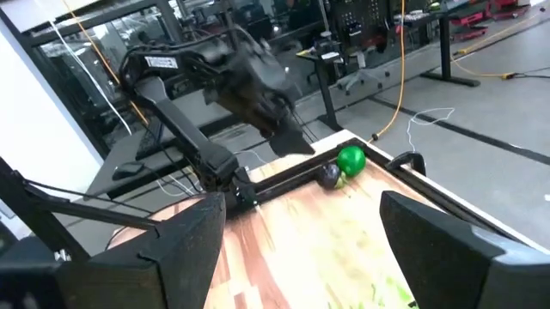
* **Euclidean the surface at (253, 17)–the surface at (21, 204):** 3273mm
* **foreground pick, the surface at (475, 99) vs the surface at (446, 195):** the surface at (446, 195)
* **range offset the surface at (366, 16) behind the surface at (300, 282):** 1717mm
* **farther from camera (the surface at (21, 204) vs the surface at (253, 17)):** the surface at (253, 17)
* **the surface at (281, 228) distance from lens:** 593mm
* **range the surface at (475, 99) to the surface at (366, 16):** 1252mm
